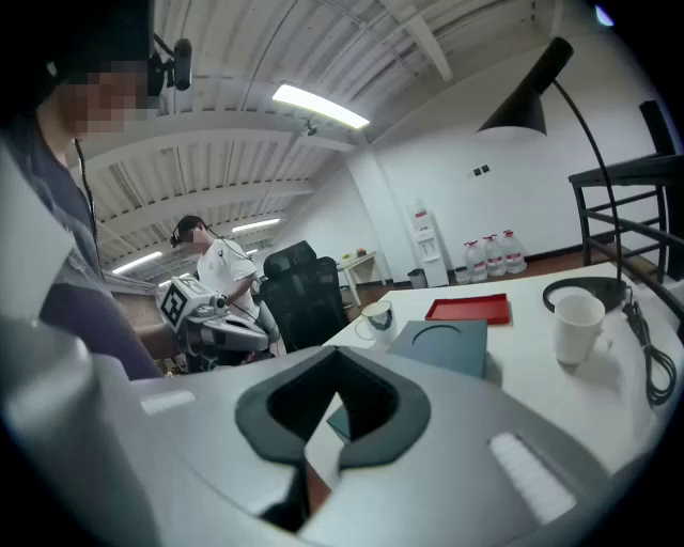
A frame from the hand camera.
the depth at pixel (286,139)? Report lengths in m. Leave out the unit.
1.775

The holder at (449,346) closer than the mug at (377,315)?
Yes.

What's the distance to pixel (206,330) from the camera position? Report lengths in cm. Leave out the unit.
18.7

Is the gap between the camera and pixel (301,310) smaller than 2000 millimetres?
Yes.

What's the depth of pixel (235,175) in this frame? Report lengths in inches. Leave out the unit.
93.4

